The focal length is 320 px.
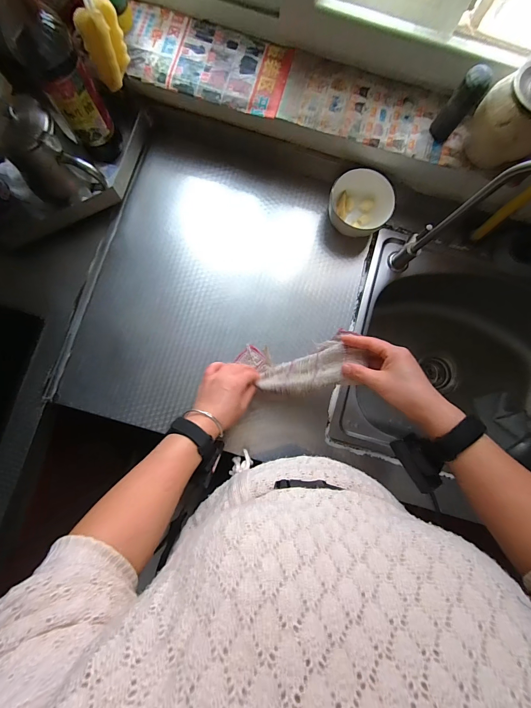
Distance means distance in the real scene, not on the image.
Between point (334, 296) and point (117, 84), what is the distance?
0.46m

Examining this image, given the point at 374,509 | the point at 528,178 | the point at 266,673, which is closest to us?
the point at 266,673

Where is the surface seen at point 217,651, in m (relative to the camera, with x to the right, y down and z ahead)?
(-0.025, 0.154, 0.164)

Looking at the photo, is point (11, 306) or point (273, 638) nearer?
point (273, 638)

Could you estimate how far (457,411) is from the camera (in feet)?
1.21

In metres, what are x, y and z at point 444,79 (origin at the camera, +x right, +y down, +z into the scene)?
(0.290, -0.443, 0.510)

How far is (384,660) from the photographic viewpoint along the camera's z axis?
0.544 feet

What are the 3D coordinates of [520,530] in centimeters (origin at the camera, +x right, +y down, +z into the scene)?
(25.8, 17.8, 31.9)

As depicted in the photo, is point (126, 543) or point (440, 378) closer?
point (126, 543)

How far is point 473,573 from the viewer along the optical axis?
0.21 m

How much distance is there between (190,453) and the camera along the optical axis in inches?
15.80

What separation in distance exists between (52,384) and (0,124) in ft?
1.25

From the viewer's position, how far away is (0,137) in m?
0.43

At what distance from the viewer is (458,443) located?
1.191 feet

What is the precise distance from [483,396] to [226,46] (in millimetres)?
903

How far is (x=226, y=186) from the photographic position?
60.7 cm

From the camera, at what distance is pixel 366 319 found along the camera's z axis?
58.9cm

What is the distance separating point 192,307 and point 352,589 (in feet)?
1.57

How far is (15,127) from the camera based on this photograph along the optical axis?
429 mm

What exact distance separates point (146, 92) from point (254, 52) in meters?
0.19

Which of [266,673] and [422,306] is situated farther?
[422,306]

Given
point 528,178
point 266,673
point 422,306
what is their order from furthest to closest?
1. point 422,306
2. point 528,178
3. point 266,673

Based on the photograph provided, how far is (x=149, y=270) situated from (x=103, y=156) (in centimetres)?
21.2
